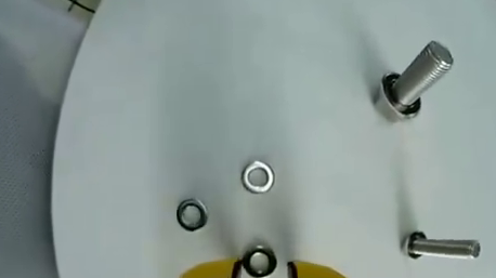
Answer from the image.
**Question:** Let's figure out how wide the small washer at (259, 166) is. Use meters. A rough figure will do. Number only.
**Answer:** 0.02

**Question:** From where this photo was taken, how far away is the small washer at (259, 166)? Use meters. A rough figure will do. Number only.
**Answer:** 0.14

